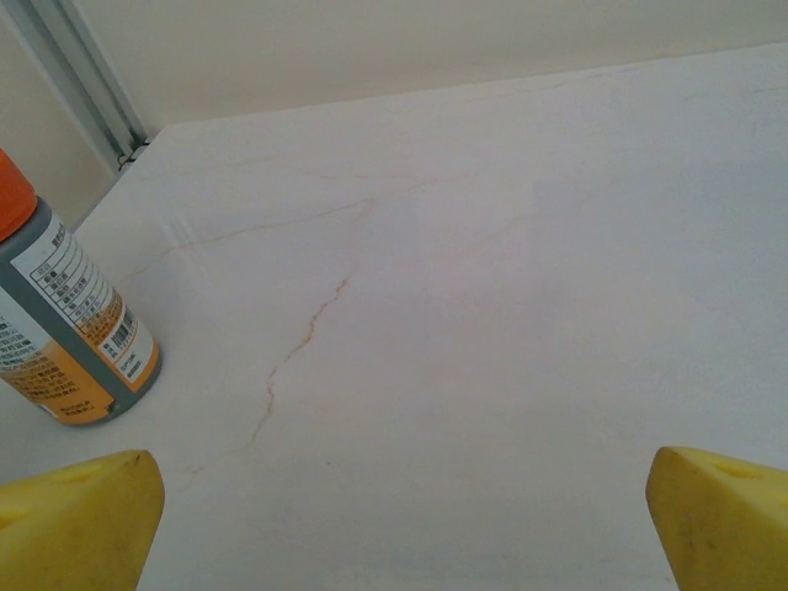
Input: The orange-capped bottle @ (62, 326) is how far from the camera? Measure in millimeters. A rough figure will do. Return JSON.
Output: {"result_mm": 182}
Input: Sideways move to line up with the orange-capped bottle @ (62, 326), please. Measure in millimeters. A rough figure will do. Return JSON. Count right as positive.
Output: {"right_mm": -129}
